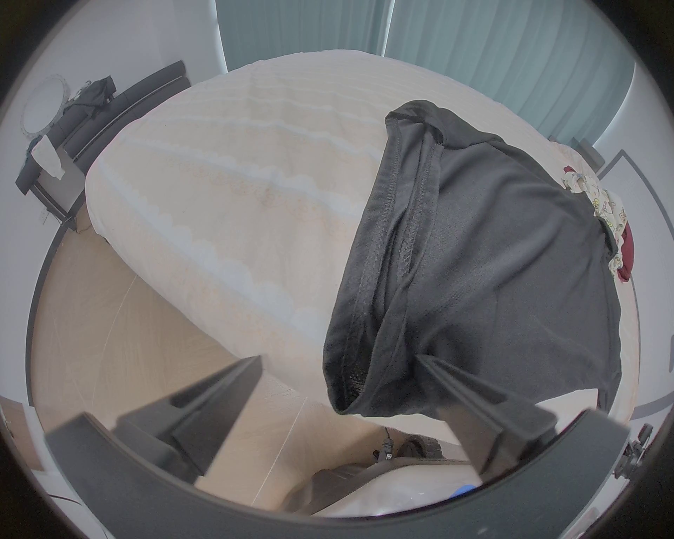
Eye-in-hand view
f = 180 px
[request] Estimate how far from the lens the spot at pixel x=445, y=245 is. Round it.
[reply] About 11 cm.
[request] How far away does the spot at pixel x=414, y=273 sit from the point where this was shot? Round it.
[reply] About 10 cm.
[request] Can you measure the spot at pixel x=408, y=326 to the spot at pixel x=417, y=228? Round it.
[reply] About 6 cm.
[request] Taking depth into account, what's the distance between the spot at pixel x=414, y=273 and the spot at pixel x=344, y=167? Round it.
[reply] About 10 cm.
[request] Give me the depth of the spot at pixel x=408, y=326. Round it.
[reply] About 10 cm.
